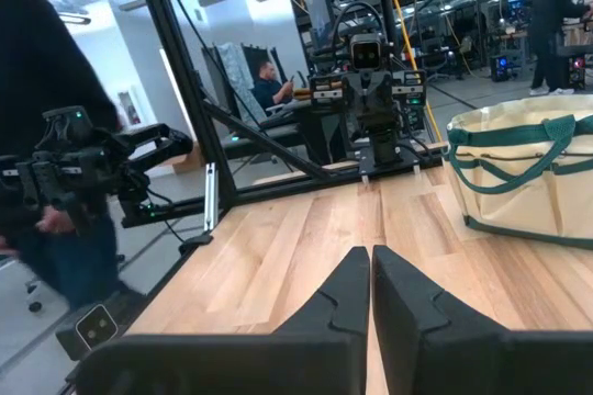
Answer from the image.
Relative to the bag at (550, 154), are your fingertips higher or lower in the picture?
In the picture, the fingertips appear lower than the bag at (550, 154).
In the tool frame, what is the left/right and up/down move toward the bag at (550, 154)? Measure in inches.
Go 7.7 inches to the right and 0.9 inches down.
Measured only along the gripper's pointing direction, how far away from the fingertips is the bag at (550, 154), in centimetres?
23.8 centimetres.
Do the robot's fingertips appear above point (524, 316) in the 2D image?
Yes.
